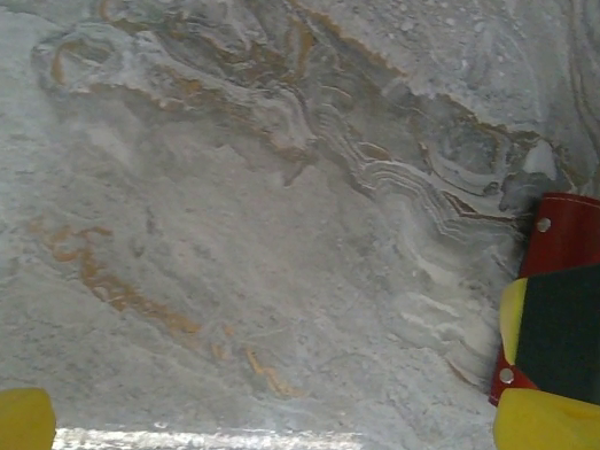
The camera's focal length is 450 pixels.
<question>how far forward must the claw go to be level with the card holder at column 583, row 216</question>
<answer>11.9 centimetres</answer>
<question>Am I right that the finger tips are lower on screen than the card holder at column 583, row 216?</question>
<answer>yes</answer>
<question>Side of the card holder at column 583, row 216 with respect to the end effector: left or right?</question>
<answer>right</answer>
